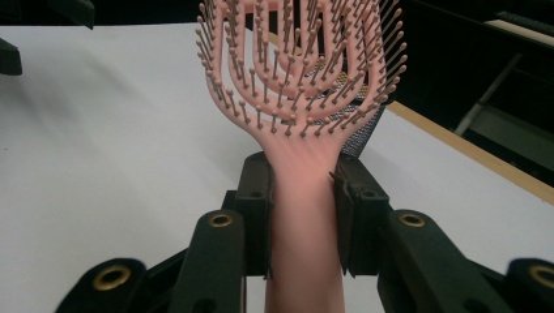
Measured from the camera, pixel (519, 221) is 29.6 centimetres away.
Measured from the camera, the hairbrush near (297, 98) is 8.8 centimetres away.
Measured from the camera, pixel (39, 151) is 22.7 centimetres away.
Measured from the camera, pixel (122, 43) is 40.4 centimetres away.
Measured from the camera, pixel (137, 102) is 30.9 centimetres away.
